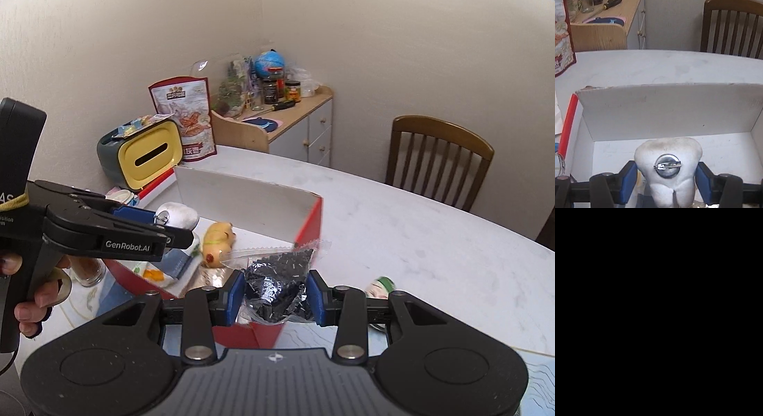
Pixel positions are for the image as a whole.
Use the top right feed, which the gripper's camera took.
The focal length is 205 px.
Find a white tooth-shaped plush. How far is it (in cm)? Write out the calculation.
Location: (669, 167)
Edges: (667, 137), (670, 206)
Size in the image = sqrt((670 - 667)^2 + (206 - 137)^2) = 69 px
True size ≈ 5.1 cm
Depth = focal length * true size / size in the image = 205 * 5.1 / 69 = 15.2 cm
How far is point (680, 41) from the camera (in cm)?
113.7
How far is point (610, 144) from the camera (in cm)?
31.7
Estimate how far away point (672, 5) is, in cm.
96.6
